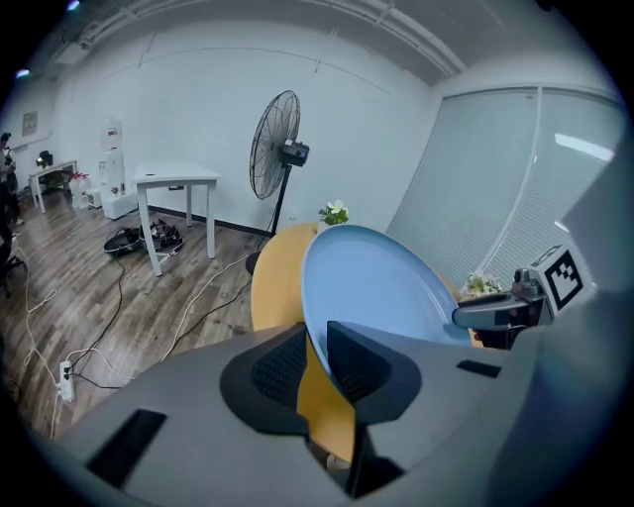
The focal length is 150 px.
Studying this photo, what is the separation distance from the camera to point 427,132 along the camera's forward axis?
113.9 centimetres

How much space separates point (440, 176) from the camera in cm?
105.4

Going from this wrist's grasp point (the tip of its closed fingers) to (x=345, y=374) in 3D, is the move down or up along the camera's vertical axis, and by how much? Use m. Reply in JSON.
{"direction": "down", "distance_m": 0.027}

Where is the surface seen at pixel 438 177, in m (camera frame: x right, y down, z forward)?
(1.155, -0.691, 1.077)

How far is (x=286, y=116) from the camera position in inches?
30.37

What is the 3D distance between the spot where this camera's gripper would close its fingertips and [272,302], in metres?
0.19

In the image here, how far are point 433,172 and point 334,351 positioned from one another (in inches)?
69.01

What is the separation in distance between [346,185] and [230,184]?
1.30m

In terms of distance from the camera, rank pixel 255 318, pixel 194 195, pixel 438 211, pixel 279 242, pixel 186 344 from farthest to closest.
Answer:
pixel 194 195, pixel 438 211, pixel 186 344, pixel 279 242, pixel 255 318

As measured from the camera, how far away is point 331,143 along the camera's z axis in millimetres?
1334

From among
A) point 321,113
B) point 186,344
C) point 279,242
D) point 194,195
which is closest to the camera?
point 279,242

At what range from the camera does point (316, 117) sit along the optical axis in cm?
121.3

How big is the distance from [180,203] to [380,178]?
2413mm

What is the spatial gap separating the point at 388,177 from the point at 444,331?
1699 mm

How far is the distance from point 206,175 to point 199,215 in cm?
105.1

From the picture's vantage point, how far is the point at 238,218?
66.65 inches

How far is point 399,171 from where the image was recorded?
1.39m

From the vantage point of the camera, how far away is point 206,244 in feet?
4.45

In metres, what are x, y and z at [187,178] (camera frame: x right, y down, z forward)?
(-0.812, -0.466, 0.728)

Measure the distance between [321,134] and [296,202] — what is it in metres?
0.78

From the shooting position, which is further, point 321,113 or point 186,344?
point 321,113

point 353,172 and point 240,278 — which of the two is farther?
point 353,172

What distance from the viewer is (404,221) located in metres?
1.44

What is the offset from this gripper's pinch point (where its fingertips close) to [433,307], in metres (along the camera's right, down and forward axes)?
(0.158, 0.025, 0.060)

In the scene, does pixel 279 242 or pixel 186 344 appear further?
pixel 186 344

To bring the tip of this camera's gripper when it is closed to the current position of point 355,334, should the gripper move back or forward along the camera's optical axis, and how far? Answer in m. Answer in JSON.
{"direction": "back", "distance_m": 0.030}

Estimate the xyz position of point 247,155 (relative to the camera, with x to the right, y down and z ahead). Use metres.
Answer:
(-0.720, -1.022, 1.357)
